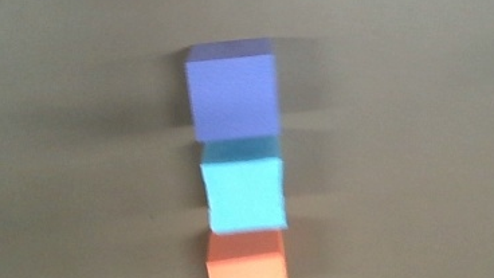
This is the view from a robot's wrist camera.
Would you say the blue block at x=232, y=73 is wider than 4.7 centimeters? Yes.
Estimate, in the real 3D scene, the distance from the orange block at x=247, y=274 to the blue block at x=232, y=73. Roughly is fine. 0.17 meters.
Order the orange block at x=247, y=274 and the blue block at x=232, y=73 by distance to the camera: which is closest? The blue block.
